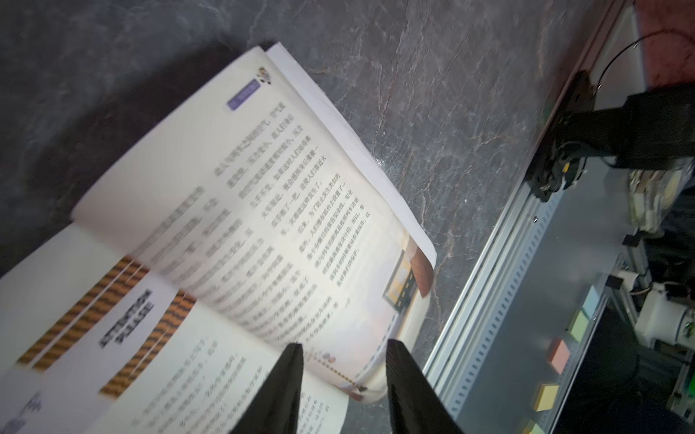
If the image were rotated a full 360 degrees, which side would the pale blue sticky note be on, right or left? right
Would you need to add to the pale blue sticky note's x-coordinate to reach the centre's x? no
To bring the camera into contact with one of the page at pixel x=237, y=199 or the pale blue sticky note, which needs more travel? the pale blue sticky note
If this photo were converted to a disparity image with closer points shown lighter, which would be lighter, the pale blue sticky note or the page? the page
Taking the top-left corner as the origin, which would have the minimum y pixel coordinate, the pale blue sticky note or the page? the page
